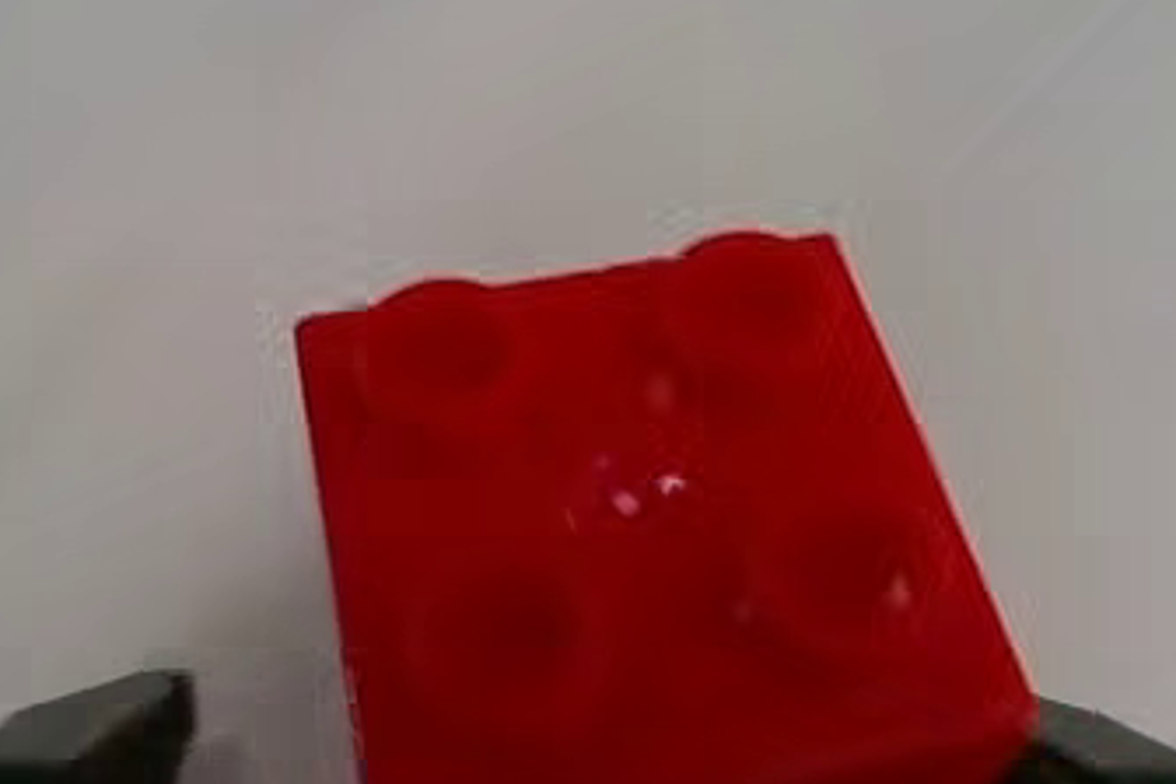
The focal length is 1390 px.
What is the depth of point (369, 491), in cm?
7.6
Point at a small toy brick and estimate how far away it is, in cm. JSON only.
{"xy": [684, 680], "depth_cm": 7.0}
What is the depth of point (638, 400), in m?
0.079
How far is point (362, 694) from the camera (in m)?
0.070
